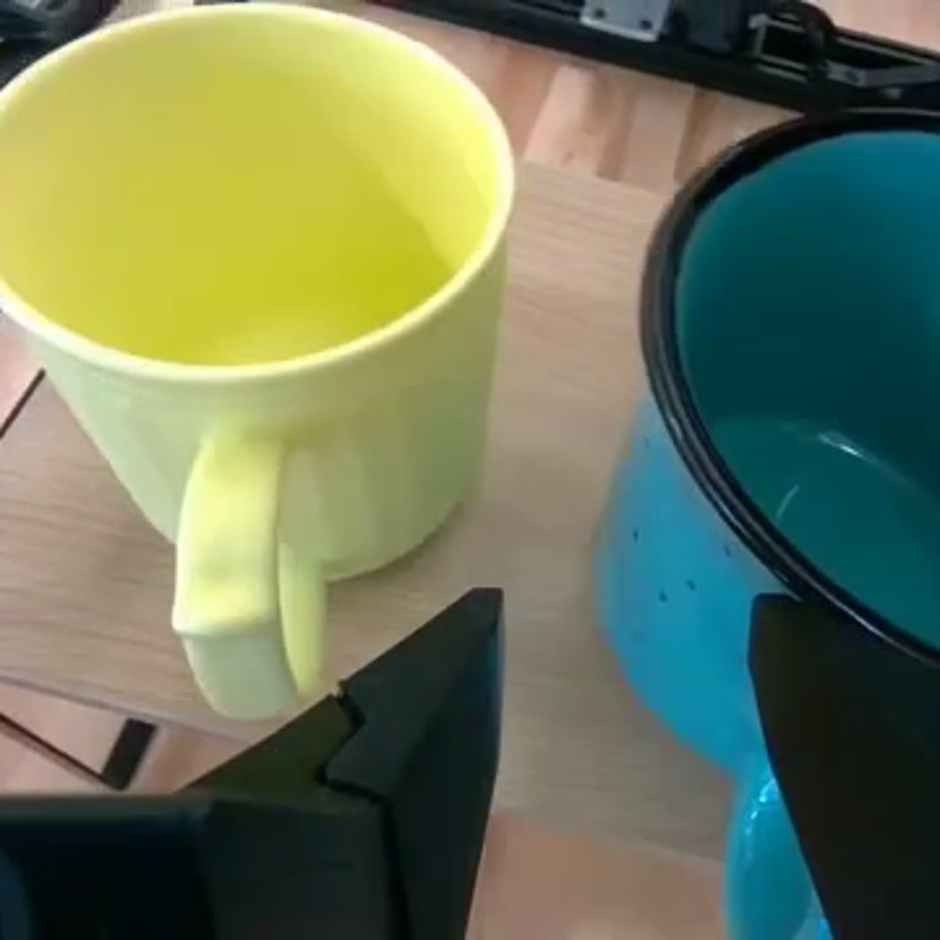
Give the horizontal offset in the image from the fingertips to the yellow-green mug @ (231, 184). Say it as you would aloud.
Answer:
Seventy-eight millimetres to the left.
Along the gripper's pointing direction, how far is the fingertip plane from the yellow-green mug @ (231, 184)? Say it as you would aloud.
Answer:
Ninety millimetres.
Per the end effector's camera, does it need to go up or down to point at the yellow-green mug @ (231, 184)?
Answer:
Up.
